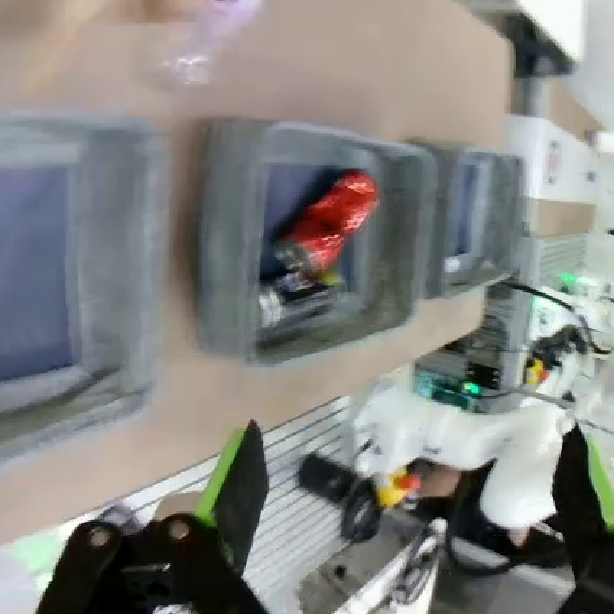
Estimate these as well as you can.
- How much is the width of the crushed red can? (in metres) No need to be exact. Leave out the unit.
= 0.05
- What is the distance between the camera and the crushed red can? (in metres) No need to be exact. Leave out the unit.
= 0.51
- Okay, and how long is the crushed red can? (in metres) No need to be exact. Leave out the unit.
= 0.14
